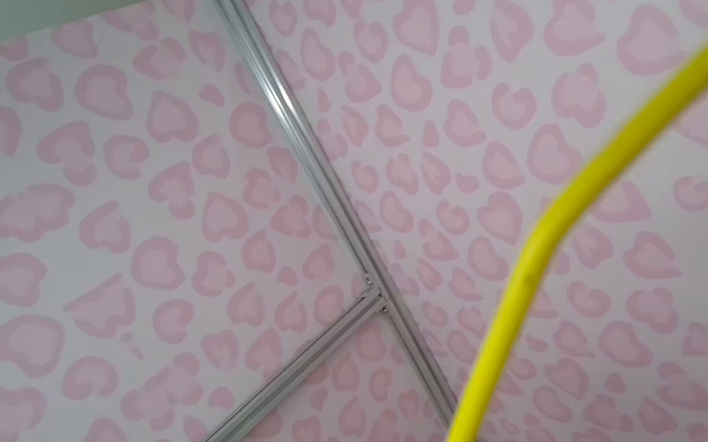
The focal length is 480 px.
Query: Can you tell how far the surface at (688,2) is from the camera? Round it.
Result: 0.42m.
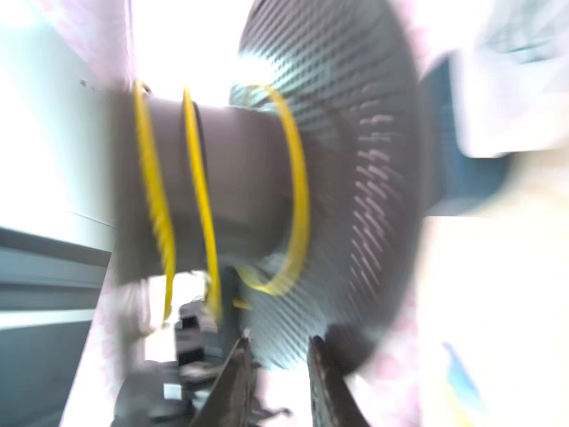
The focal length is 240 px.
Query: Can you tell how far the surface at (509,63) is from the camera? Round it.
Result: 0.32m.
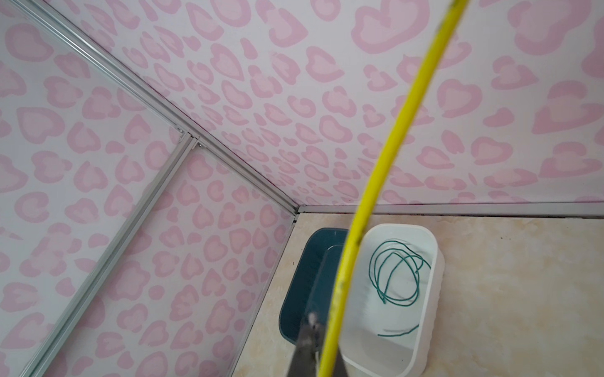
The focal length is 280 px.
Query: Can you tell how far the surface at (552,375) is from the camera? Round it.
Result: 0.34m.
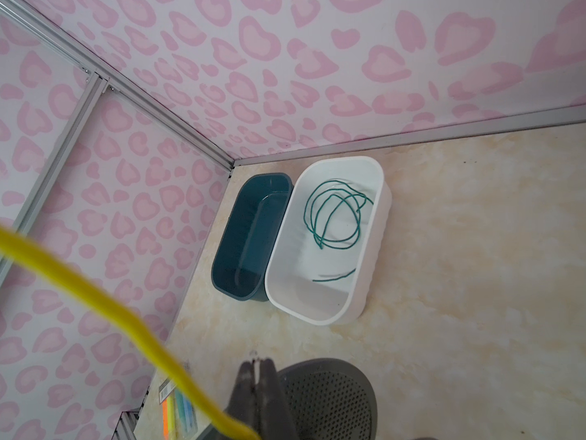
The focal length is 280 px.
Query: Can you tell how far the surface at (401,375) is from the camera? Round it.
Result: 0.36m.
